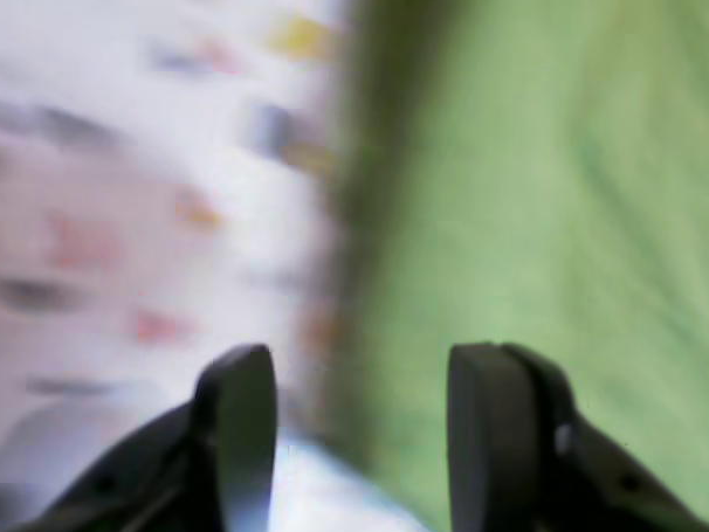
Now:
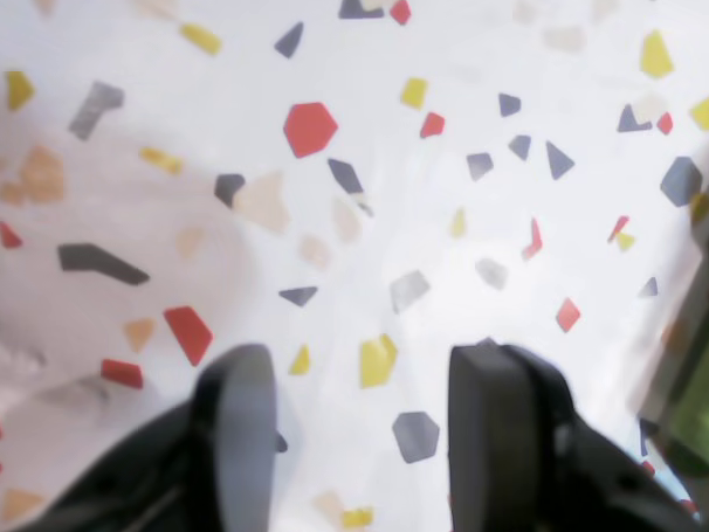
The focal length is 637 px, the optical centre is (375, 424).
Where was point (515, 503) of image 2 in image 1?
on the gripper
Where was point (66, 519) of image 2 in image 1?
on the gripper
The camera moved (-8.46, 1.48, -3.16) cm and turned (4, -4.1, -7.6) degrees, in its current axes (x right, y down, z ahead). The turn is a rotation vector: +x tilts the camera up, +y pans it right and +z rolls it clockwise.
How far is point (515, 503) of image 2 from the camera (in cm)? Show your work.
In image 1: it moves with the camera, so can't triangulate
Depth by eye ≈ 8.6 cm
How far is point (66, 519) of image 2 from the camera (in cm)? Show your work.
In image 1: it moves with the camera, so can't triangulate
Depth by eye ≈ 7.4 cm
